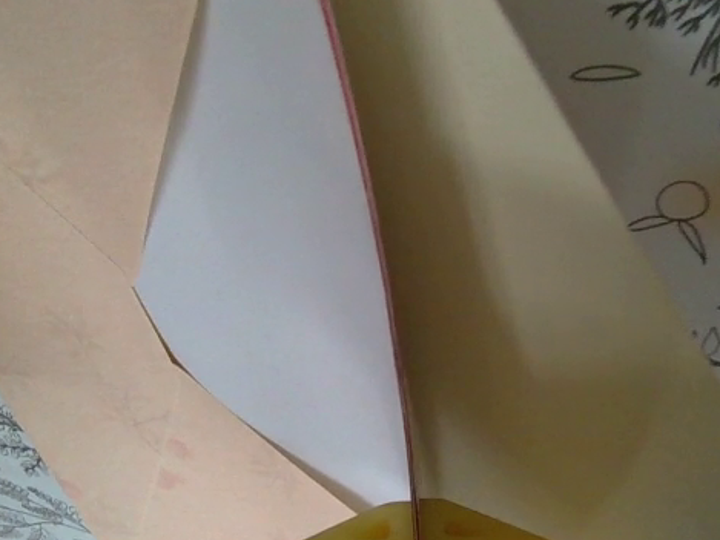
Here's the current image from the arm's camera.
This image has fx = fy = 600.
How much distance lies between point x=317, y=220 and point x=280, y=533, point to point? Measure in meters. That's roughly 0.088 meters.
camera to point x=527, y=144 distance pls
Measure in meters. About 0.078 meters.
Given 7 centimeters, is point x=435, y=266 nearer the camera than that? No.
